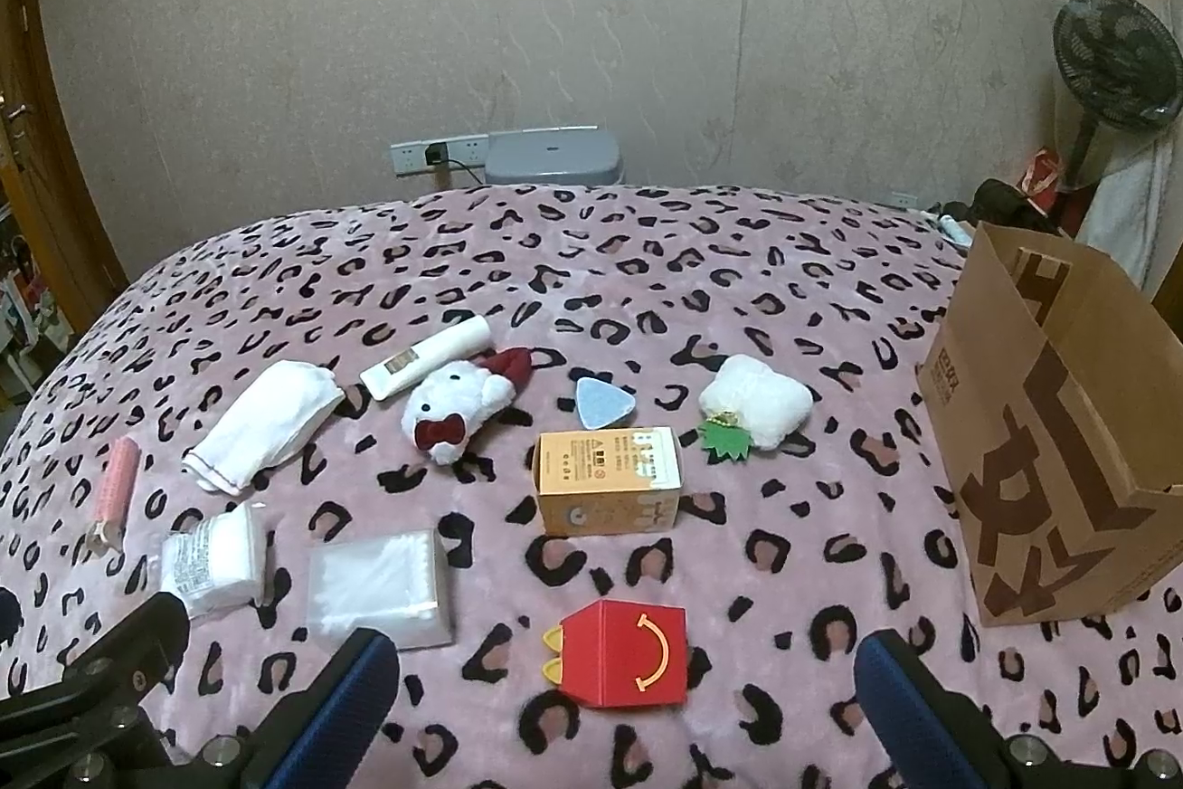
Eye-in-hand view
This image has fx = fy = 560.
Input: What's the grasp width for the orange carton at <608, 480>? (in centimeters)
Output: I'd estimate 8.1cm.
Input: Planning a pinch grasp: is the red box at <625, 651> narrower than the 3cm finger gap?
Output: no
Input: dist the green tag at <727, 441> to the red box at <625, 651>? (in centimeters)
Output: Somewhere around 16.8cm.
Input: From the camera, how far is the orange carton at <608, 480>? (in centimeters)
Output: Roughly 30.8cm from the viewpoint.
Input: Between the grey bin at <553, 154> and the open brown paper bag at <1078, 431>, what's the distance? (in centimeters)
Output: ~102.5cm
